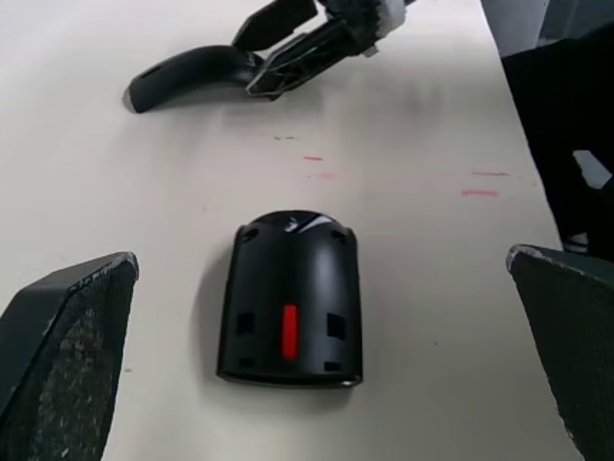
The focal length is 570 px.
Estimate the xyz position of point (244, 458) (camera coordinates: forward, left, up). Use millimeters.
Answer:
(206, 23, -83)

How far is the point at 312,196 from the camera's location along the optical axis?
32.1 centimetres

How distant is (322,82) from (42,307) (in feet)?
1.242

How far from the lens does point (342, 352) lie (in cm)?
22.1

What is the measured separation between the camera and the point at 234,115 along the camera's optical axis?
1.275 feet

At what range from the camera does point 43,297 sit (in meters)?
0.071

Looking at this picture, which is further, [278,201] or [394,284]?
[278,201]

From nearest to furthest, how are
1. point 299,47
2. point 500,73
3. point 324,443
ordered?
point 324,443
point 299,47
point 500,73

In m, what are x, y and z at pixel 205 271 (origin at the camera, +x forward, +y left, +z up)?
(0.276, 0.051, -0.020)

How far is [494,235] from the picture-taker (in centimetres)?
29.7

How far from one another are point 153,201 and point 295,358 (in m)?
0.146

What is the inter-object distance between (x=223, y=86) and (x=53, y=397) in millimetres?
363

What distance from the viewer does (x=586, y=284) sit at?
8.1 centimetres

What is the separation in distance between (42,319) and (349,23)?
33.3 cm

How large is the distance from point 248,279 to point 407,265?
83 millimetres

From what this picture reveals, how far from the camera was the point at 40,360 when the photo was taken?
0.062 metres

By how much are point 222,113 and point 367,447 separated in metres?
0.254

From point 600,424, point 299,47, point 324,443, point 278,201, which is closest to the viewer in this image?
point 600,424

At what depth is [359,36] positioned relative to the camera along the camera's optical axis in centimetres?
36.5

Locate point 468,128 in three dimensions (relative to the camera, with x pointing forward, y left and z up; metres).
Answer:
(0.376, -0.107, 0.068)

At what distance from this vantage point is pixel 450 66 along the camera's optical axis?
44.6cm

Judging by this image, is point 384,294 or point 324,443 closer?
point 324,443

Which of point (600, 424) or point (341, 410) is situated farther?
point (341, 410)
